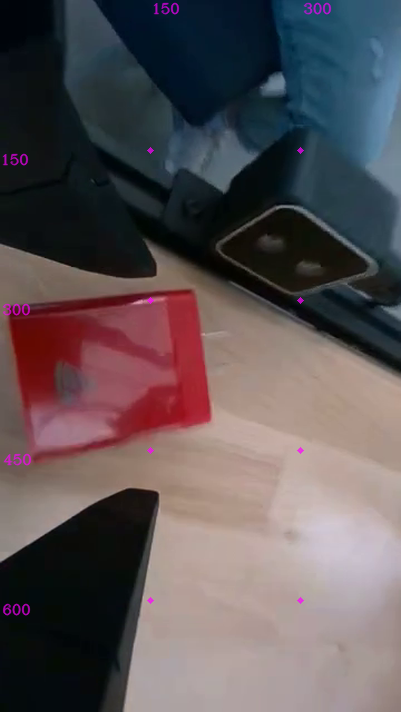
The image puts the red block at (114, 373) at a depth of 109mm.
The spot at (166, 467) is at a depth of 145mm.
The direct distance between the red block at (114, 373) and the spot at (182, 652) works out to 128mm.
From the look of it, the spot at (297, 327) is 173mm from the camera.
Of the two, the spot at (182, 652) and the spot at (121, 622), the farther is the spot at (182, 652).
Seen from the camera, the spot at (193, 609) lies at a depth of 152mm.
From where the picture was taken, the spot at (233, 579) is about 160mm away.
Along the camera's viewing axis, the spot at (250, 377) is 162mm out.
